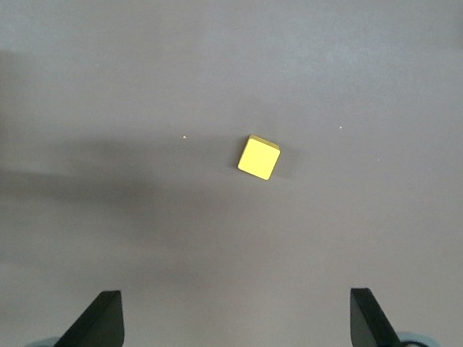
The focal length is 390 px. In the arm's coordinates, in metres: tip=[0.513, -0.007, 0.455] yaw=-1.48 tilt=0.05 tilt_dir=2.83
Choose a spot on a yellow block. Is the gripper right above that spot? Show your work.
Yellow block: at (258, 159)
Going straight down, the gripper lands at: (258, 150)
Offset right in the picture ~ 0.000 m
Offset up in the picture ~ -0.013 m
Picture right, in the arm's axes = (cos(yaw), sin(yaw)) = (cos(-1.48), sin(-1.48)) = (0.091, -0.996)
Picture up, in the arm's axes = (-sin(yaw), cos(yaw)) = (0.996, 0.091)
Move = offset right * picture right + offset up * picture up = 0.000 * (0.091, -0.996) + (-0.013) * (0.996, 0.091) = (-0.013, -0.001) m
New position = tip + move = (0.513, -0.007) + (-0.013, -0.001) = (0.500, -0.008) m
Distance to move = sqrt((-0.013)**2 + (-0.001)**2) = 0.013 m
Lined up (within 0.02 m)? 0.013 < 0.02, so yes
